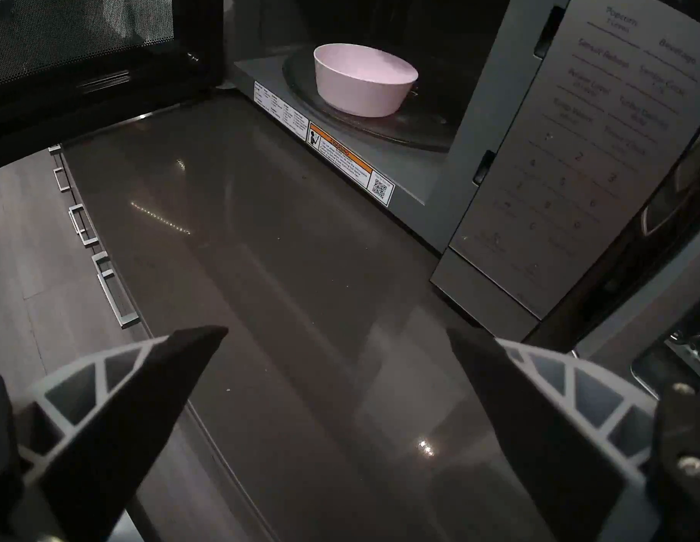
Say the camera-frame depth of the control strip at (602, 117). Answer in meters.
0.173 m
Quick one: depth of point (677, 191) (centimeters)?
16.5 cm
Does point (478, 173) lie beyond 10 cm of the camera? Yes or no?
yes
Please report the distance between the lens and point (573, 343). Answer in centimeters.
25.6 cm
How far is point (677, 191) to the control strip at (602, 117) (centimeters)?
5.3 cm
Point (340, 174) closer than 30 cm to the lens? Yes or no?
no
